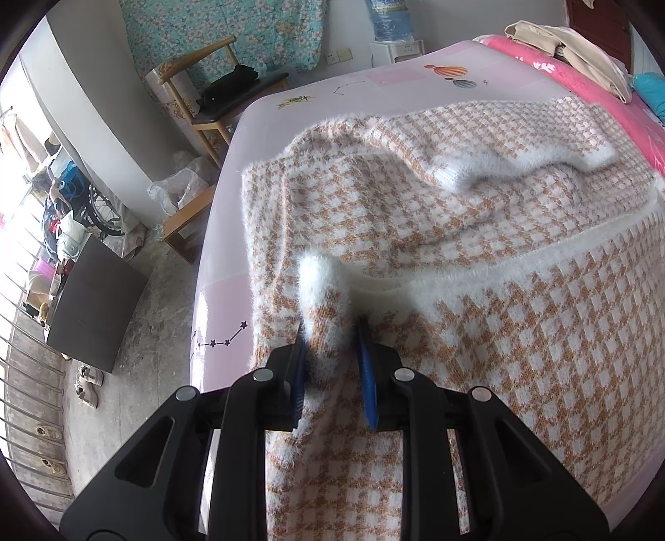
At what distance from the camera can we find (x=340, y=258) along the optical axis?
0.136m

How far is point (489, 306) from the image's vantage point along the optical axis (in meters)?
0.096

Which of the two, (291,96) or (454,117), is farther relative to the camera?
(291,96)

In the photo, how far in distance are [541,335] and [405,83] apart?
415mm

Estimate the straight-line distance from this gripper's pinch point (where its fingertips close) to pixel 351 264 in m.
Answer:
0.037

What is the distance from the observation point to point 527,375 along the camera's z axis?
80 millimetres

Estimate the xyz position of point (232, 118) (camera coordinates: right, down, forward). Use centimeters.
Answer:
(-39.6, -57.3, 81.9)

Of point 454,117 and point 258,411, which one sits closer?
point 258,411

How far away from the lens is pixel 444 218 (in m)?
0.138

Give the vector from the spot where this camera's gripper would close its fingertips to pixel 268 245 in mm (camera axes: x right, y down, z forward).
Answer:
(-44, -48, 36)

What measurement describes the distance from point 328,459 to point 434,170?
172 mm

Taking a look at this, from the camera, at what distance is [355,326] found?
108 millimetres

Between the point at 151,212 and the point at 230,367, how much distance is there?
1491 mm

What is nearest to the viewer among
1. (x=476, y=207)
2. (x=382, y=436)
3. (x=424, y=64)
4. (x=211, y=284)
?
(x=382, y=436)

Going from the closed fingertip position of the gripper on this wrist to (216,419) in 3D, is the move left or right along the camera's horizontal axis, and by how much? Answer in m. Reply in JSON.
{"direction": "left", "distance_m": 0.036}

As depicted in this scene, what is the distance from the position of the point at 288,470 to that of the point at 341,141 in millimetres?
243

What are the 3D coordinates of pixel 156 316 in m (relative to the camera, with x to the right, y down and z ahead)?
(-0.763, 0.219, 0.888)

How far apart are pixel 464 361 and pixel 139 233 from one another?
170.1 centimetres

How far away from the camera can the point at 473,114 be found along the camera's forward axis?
16.4cm

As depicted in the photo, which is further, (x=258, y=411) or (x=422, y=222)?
(x=422, y=222)

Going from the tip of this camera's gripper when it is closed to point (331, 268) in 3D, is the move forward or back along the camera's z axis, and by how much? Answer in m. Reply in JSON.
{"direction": "back", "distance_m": 0.021}

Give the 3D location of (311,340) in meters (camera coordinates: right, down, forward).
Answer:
(-0.010, 0.031, 0.102)

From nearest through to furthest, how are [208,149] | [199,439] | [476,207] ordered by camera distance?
[199,439]
[476,207]
[208,149]

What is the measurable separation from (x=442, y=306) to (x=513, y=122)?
0.173m

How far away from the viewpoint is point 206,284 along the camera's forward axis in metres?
0.204

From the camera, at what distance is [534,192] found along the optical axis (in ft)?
0.407

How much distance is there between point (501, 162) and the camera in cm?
12.9
